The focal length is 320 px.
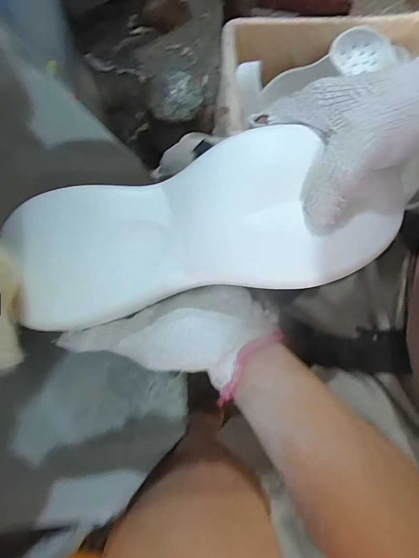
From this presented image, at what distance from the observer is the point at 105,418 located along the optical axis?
1.717 ft

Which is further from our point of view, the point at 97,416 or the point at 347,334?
the point at 97,416

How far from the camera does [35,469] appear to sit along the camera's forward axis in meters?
0.414

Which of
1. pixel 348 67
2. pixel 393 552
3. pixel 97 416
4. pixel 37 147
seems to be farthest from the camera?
pixel 348 67

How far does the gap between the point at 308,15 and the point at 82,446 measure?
36.72 inches

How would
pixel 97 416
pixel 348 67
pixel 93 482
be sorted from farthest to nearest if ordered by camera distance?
pixel 348 67, pixel 97 416, pixel 93 482

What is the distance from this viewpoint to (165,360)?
23.9 centimetres

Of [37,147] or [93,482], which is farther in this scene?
[37,147]

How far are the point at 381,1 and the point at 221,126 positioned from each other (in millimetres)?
1242

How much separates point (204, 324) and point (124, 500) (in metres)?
0.187

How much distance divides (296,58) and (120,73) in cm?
67.6

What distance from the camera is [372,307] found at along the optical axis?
1.080 feet

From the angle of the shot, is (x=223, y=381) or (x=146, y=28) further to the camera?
(x=146, y=28)

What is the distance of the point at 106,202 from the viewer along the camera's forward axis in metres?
0.234

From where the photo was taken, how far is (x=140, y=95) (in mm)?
1103

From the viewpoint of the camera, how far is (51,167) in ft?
1.516

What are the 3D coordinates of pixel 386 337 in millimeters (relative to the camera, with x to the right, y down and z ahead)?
(171, 56, 312)

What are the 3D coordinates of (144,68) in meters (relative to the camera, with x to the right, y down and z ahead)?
(-0.229, -0.738, 1.125)

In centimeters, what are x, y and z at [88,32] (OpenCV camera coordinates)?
(-40.0, -81.9, 106.4)

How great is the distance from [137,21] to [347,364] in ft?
4.306

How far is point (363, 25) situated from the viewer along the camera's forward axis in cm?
66.6

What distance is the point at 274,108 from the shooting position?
24.7cm

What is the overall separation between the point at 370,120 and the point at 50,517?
388mm
